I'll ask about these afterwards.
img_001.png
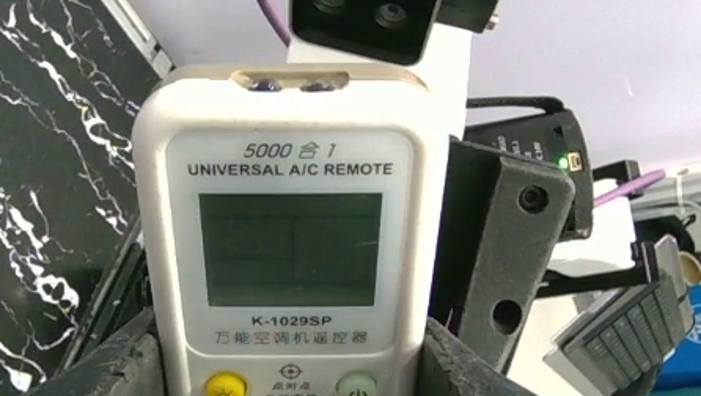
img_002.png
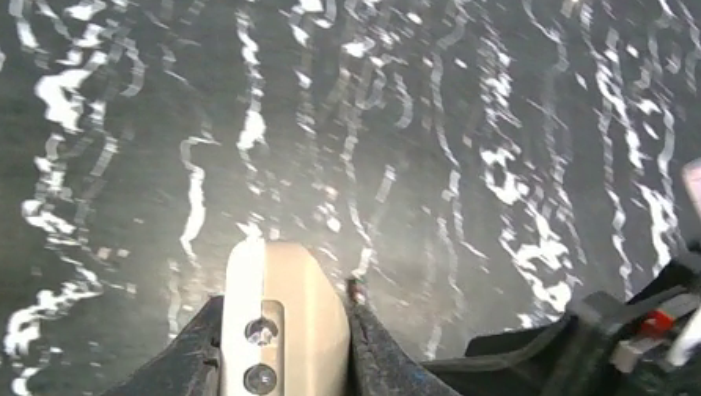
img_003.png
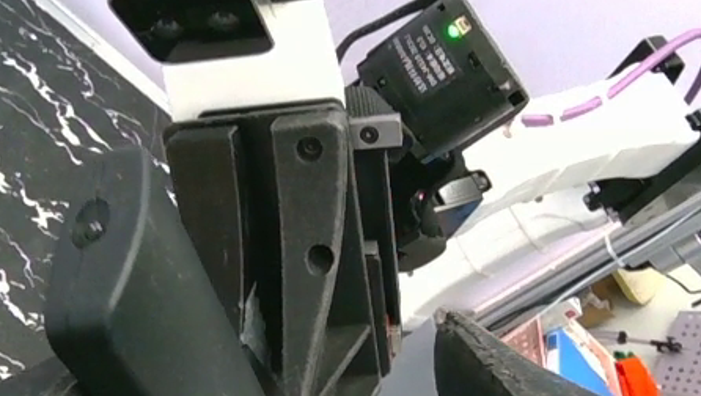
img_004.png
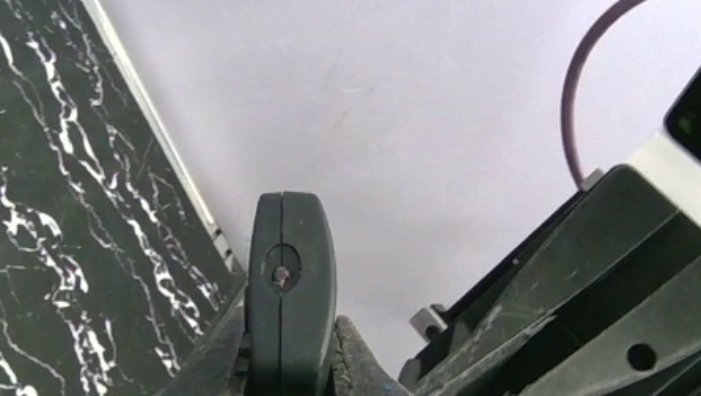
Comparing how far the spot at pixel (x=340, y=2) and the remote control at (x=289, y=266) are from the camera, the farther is the spot at pixel (x=340, y=2).
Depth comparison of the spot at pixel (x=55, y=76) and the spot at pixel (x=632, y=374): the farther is the spot at pixel (x=55, y=76).
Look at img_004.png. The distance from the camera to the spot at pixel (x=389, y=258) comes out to 84cm.
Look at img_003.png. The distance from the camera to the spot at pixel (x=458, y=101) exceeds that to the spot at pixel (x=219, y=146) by 9cm.
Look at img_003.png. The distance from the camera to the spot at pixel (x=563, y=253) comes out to 90cm.
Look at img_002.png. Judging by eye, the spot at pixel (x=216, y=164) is 45cm from the camera.
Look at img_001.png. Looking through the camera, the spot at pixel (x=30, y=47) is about 55cm away.
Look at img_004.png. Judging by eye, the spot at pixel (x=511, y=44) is 71cm from the camera.
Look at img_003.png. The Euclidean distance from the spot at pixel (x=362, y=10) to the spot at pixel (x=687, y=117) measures 40cm.
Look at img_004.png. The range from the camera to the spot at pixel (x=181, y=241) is 74cm.
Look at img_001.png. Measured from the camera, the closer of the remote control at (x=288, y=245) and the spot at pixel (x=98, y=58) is the remote control at (x=288, y=245).
